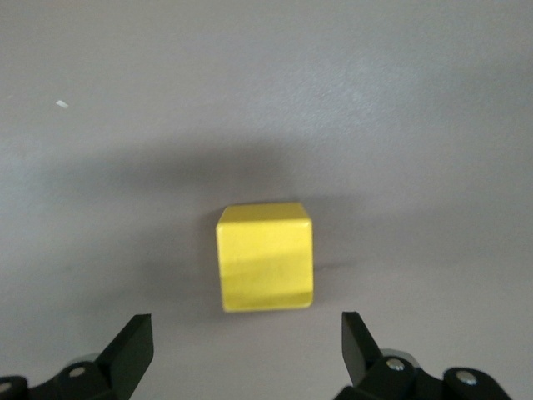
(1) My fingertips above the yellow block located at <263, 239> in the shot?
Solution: No.
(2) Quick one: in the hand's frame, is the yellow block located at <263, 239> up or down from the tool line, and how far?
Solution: 3.8 centimetres up.
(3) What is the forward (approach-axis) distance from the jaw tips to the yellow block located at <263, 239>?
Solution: 1.3 centimetres.
